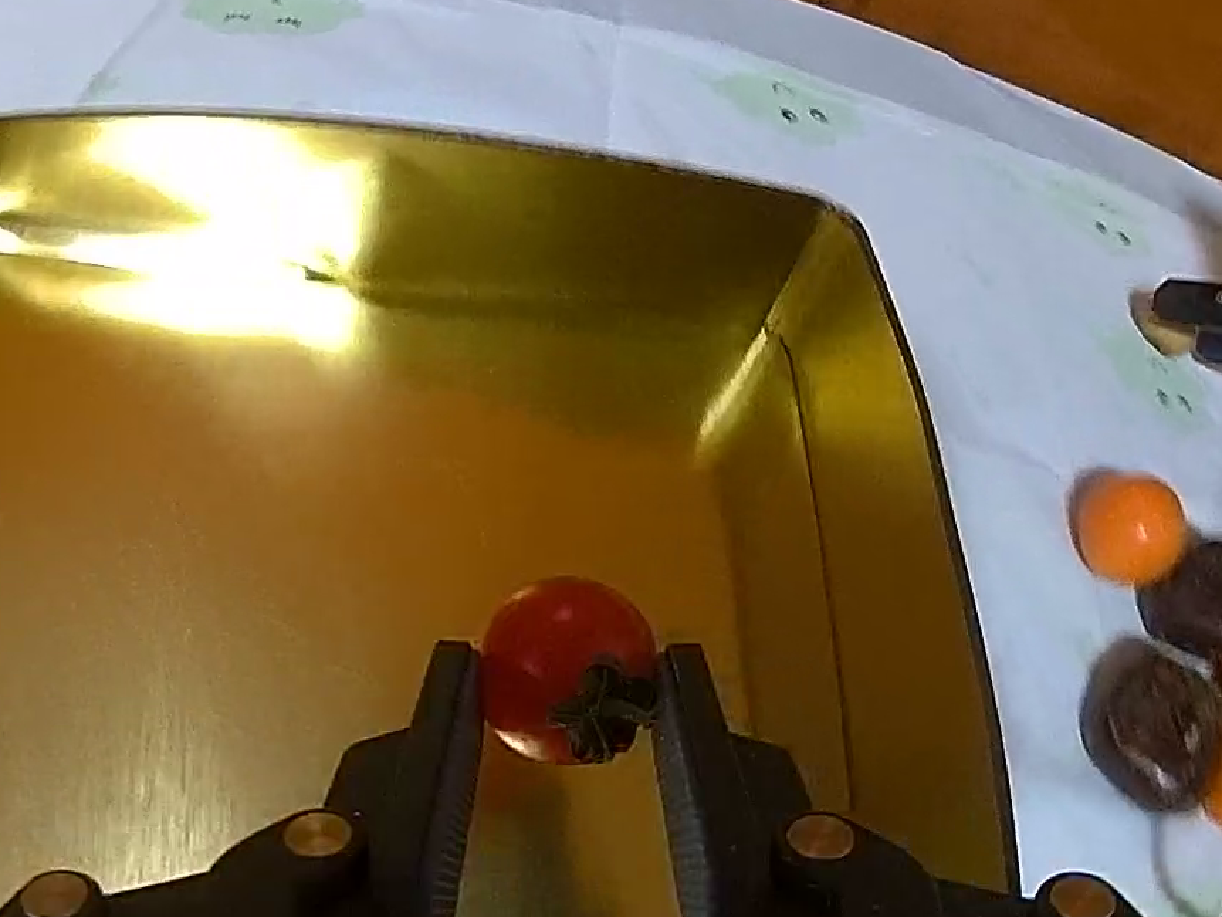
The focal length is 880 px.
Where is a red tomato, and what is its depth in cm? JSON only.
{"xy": [565, 649], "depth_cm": 11.7}
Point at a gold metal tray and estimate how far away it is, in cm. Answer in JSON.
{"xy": [84, 476], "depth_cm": 18.6}
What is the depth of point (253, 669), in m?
0.172
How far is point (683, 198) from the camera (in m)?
0.205
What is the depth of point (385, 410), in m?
0.211
